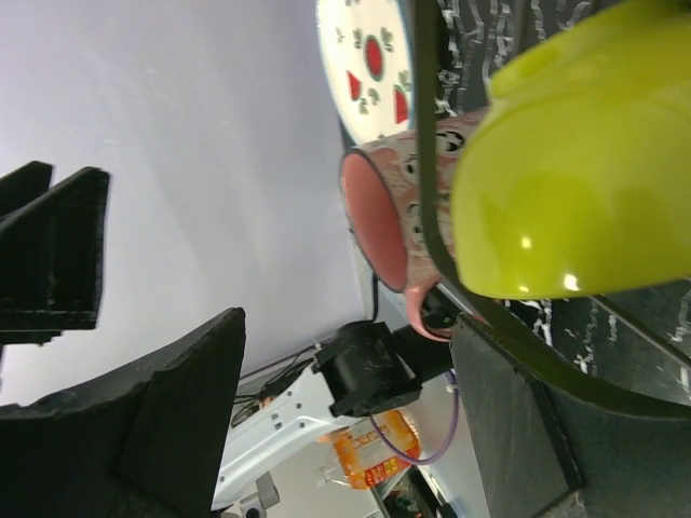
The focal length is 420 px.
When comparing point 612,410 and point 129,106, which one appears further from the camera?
point 129,106

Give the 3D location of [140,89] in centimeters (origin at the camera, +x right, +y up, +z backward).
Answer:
(-24.7, 20.6, -49.5)

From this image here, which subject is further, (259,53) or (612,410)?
(259,53)

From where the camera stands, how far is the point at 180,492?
0.306ft

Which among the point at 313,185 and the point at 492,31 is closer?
the point at 492,31

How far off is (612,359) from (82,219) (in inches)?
12.86

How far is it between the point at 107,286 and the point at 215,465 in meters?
0.575

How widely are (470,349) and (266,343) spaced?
2.248 feet

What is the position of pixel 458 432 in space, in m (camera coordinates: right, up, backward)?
(0.149, -0.232, -0.578)

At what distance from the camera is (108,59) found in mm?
468

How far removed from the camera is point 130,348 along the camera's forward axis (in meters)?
0.664

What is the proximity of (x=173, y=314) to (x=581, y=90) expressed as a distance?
0.668 m

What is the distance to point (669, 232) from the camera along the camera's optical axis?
0.094 m

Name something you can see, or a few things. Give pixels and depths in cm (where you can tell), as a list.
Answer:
- pink mug [378, 216]
- lime-green bowl [583, 183]: 9.7 cm

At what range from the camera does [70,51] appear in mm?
451

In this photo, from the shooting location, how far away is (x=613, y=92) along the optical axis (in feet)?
0.319

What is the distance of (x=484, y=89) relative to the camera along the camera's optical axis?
0.947 feet

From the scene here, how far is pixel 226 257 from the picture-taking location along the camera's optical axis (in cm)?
65.5
